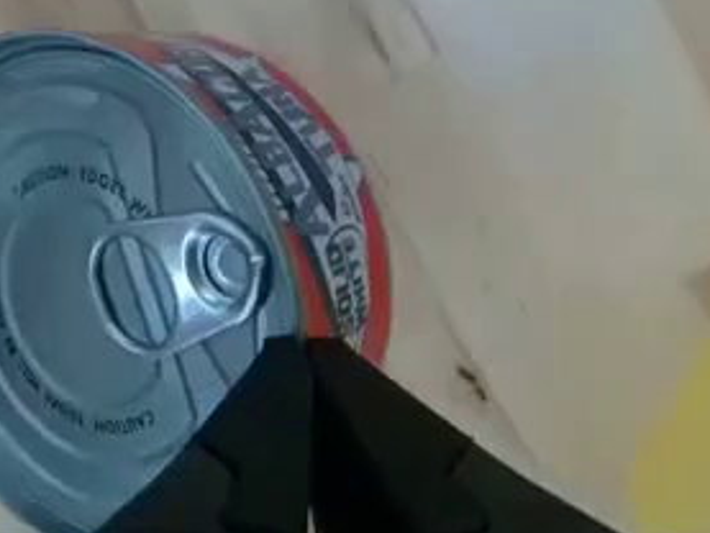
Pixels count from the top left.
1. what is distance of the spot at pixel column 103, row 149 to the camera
120mm
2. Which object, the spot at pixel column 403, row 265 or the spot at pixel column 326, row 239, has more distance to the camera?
the spot at pixel column 403, row 265
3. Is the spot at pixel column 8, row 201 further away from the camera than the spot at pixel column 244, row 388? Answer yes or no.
yes
